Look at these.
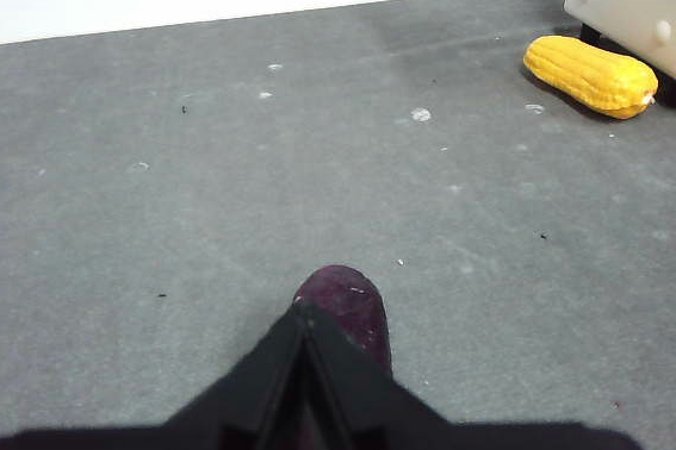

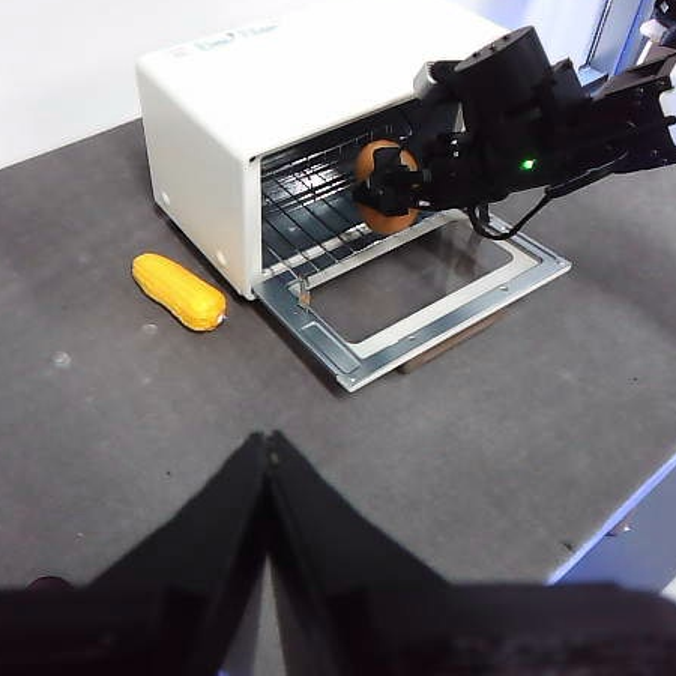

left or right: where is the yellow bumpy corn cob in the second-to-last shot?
right
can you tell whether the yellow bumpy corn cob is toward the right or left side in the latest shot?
left
